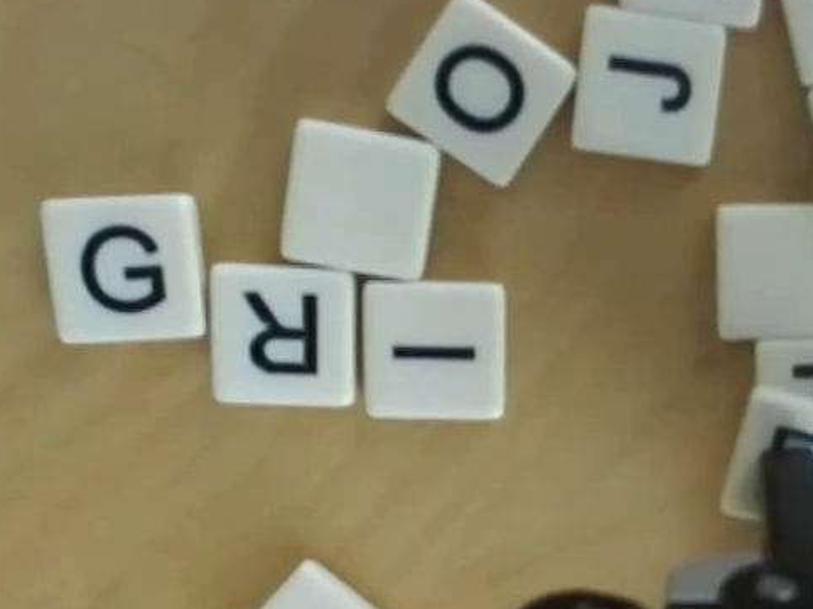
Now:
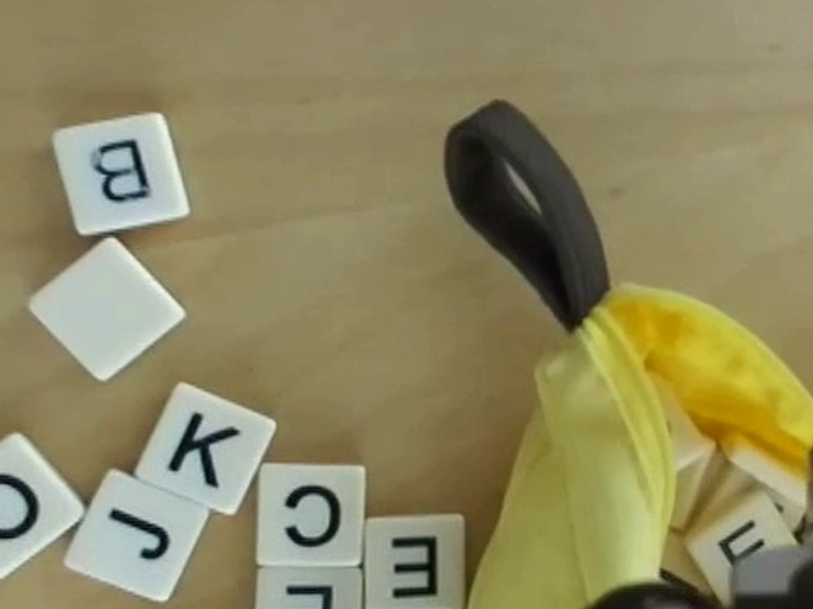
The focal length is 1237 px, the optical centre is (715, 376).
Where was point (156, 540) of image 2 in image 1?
[674, 85]
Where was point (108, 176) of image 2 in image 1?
out of view
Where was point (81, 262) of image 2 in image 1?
out of view
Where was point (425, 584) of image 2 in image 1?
out of view
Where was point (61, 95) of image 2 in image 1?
out of view
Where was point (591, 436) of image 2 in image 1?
out of view
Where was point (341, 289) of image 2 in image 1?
out of view
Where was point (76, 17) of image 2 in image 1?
out of view
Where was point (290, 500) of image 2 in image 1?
out of view
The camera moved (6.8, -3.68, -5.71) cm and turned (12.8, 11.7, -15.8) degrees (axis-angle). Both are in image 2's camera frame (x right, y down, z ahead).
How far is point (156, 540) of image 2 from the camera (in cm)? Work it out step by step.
Same point in image 1: (674, 85)
Lens distortion: small
Corrected for the turn = (674, 85) rotated by (-12.8, -11.7, 15.8) degrees = (466, 326)
Shift in x = 466 - 156 = 310 px
Pixels from centre = 466 - 715 = -249 px
Depth = (focal length * move right - pixels from centre * move ahead) / shift = (1237 * 6.8 - (-249) * (-5.71)) / 310 = (8411.6 - 1421.79) / 310 = 6989.81 / 310 = 22.5 cm
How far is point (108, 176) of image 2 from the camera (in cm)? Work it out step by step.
Same point in image 1: out of view, so can't triangulate
Depth ~ 22.2 cm
